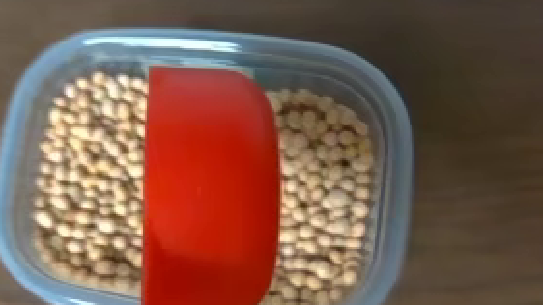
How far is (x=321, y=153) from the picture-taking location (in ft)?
0.865

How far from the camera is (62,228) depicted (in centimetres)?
25.1

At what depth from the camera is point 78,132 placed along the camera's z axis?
0.865ft

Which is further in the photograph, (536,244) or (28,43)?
(28,43)

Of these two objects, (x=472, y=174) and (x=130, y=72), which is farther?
(x=472, y=174)

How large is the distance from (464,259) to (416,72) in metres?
0.093

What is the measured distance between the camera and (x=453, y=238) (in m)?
0.309

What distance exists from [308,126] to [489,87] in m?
0.110

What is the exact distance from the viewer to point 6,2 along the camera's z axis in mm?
344

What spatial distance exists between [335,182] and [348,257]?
3.1 centimetres

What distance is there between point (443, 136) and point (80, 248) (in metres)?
0.180

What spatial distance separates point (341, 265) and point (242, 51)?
9.3 centimetres

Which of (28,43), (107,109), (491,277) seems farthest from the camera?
(28,43)

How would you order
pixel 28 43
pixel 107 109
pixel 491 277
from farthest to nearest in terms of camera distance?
pixel 28 43, pixel 491 277, pixel 107 109

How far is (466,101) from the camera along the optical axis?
0.328 metres

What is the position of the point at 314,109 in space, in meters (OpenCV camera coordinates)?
(0.016, -0.017, 0.268)

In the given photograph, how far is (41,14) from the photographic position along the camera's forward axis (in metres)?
0.342

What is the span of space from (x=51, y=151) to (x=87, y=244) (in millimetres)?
44

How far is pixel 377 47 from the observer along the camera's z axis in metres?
0.336

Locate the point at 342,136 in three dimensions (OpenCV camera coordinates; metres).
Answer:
(0.027, -0.006, 0.264)

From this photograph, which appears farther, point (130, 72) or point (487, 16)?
point (487, 16)

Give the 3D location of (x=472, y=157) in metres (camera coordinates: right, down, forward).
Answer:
(0.092, 0.004, 0.320)

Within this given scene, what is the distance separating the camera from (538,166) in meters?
0.320
